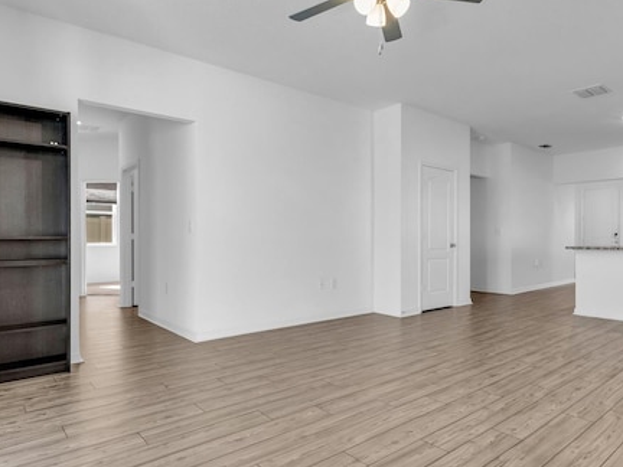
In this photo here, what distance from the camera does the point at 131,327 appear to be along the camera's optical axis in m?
5.35

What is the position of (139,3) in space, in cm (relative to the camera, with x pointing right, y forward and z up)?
(-128, 349, 174)

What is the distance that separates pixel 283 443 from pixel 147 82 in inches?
138

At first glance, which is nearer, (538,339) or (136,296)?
(538,339)

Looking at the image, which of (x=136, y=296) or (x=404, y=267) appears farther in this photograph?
(x=136, y=296)

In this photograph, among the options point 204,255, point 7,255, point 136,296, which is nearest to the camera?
point 7,255

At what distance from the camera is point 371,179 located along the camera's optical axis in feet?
19.8

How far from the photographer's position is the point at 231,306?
4.74m

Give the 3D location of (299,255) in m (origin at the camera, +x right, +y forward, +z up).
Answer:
(-0.12, 5.26, -0.27)

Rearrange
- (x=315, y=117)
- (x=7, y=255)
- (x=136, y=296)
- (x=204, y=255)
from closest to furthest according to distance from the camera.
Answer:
(x=7, y=255), (x=204, y=255), (x=315, y=117), (x=136, y=296)

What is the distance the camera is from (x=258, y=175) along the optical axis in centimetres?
496

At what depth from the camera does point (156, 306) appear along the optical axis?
18.2 feet

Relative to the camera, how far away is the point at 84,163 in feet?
28.3

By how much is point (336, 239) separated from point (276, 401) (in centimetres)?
303

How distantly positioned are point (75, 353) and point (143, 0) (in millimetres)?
2914

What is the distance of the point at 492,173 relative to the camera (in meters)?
8.04

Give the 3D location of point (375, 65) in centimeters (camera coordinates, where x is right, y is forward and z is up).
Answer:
(68, 441, 172)

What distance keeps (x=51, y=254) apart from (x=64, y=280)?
0.79 feet

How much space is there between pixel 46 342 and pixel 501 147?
754cm

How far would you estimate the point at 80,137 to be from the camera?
841 centimetres

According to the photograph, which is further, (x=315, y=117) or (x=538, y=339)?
(x=315, y=117)

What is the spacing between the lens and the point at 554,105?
5466 mm

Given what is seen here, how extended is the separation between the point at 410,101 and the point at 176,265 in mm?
3509
